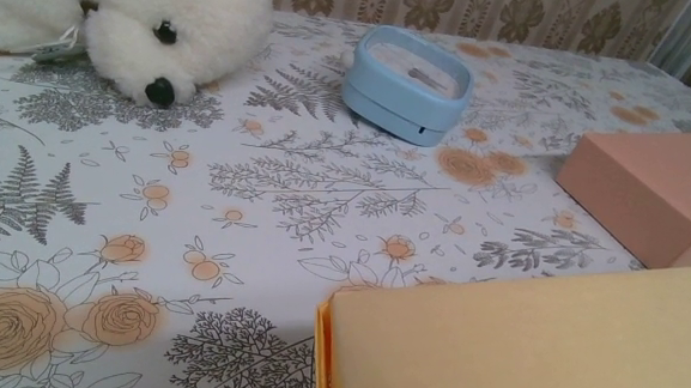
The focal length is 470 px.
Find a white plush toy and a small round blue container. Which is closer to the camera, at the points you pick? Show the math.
White plush toy: at (162, 36), depth ≈ 27.2 cm
Small round blue container: at (401, 104), depth ≈ 32.2 cm
Depths: 27.2 < 32.2
Answer: white plush toy
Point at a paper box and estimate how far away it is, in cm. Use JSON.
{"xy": [638, 182], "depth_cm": 29.5}
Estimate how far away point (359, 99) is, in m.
0.335
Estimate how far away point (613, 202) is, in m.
0.313
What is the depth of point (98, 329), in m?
0.183
